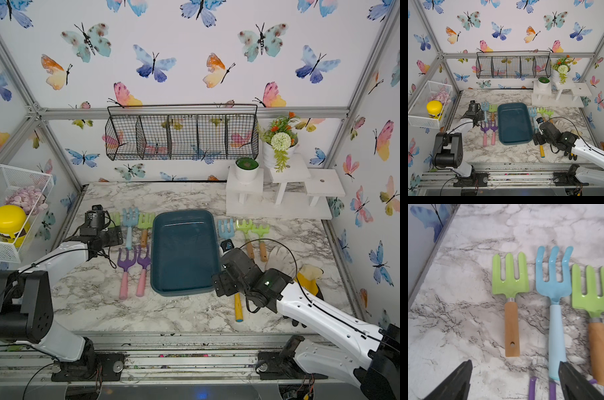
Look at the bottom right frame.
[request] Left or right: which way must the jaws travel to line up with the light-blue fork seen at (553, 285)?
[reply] right
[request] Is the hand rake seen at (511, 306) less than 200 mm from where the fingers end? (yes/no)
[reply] yes
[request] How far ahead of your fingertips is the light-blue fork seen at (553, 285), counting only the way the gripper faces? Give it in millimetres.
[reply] 131 mm more.
